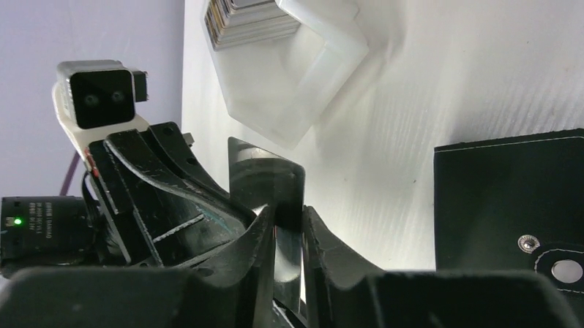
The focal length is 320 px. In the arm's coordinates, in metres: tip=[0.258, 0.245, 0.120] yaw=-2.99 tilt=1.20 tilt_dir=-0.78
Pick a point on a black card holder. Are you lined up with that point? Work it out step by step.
Black card holder: pixel (519, 207)
Where the gripper would land, going straight down: (430, 197)
Error right in the image ≈ 0.059 m
Error up in the image ≈ 0.001 m
Image right, in the arm's axes = (cos(yaw), sin(yaw)) = (cos(-2.99), sin(-2.99)) = (-0.989, -0.151)
Image up, in the arm's axes = (-sin(yaw), cos(yaw)) = (0.151, -0.989)
Move = error right × image right + error up × image up = 0.059 × (-0.989, -0.151) + 0.001 × (0.151, -0.989) = (-0.058, -0.010) m
Goal = tip + move = (0.258, 0.245) + (-0.058, -0.010) = (0.200, 0.235) m
Distance to move = √((-0.058)² + (-0.010)²) = 0.059 m
Lined up (within 0.02 m)? 0.059 ≥ 0.02, so no
